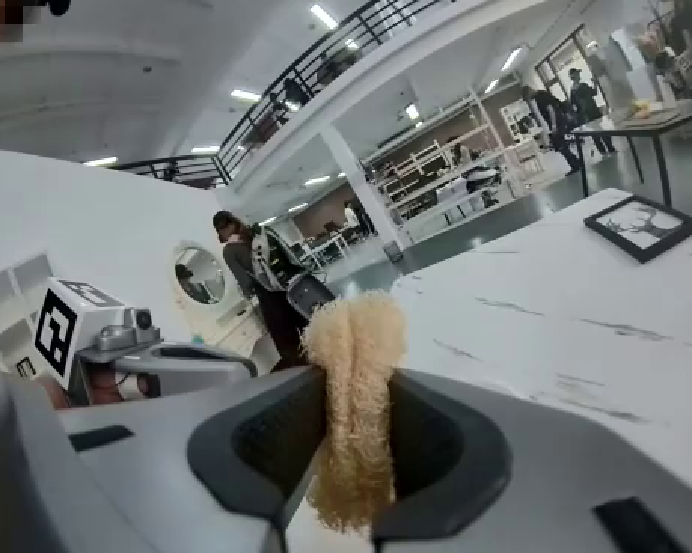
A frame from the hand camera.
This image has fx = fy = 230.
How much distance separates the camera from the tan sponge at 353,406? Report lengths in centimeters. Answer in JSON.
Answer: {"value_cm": 9}
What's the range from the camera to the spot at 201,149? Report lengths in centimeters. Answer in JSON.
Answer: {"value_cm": 603}
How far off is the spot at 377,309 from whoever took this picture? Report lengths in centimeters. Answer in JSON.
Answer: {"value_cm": 10}
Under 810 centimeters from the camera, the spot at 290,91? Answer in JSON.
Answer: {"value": true}
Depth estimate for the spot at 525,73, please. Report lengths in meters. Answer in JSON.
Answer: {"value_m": 3.22}
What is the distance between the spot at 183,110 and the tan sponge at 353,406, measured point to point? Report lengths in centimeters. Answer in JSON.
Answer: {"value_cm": 722}
